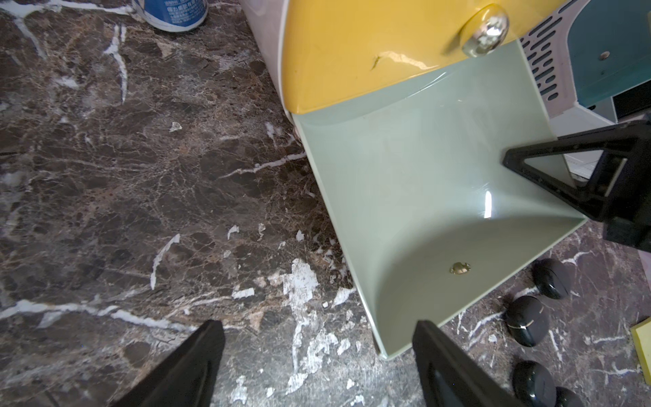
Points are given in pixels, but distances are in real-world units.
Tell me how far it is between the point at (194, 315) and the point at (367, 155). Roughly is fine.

The distance of the point at (194, 315) from the point at (367, 155) is about 8 inches.

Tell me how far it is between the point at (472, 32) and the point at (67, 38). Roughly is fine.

The distance of the point at (472, 32) from the point at (67, 38) is about 12 inches.

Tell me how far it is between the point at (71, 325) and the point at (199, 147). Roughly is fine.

The distance of the point at (71, 325) from the point at (199, 147) is about 6 inches.

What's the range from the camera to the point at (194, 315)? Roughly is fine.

By my estimate, the point at (194, 315) is 7 inches from the camera.

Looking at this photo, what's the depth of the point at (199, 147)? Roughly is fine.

The picture puts the point at (199, 147) at a depth of 8 inches.

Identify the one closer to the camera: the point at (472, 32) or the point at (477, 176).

Of the point at (472, 32) and the point at (477, 176), the camera is closer to the point at (472, 32).

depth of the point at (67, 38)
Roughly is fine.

The range from the camera to the point at (67, 38) is 8 inches.

